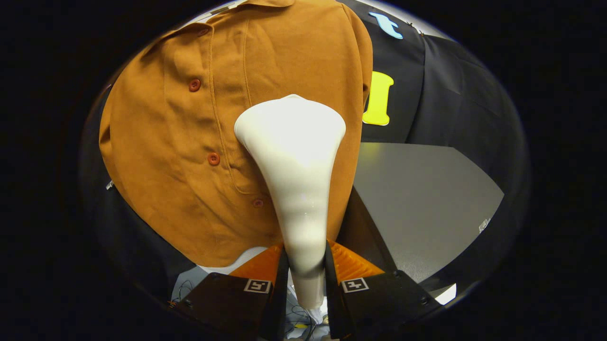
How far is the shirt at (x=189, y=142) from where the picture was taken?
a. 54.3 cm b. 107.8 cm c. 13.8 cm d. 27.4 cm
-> c
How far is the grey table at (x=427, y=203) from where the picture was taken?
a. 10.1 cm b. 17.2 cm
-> b
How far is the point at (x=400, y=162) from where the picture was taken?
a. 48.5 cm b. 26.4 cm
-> b
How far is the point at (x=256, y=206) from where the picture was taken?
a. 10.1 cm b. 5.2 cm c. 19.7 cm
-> c
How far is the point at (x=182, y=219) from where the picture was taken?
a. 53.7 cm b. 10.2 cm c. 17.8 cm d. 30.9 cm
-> c
